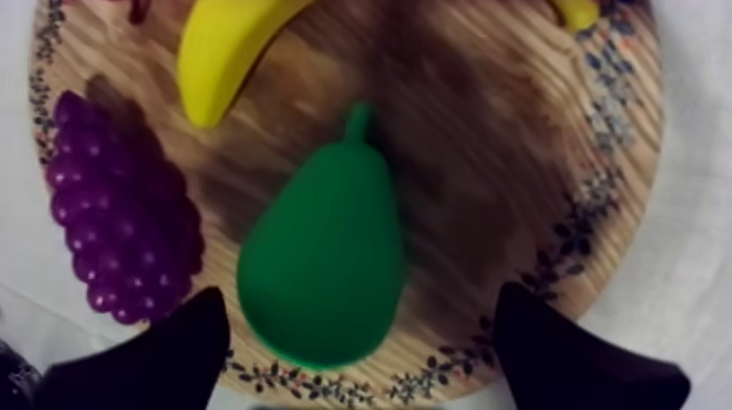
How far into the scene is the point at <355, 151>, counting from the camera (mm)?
Looks like 133 millimetres.
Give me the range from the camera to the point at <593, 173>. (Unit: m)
The camera is 0.135 metres from the point at <593, 173>.
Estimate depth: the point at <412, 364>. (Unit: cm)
Somewhere near 18.6 centimetres.
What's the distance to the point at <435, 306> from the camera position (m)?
The depth is 0.174 metres.
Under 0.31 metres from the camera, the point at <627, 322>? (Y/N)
Y
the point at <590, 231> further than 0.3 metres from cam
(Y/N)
N
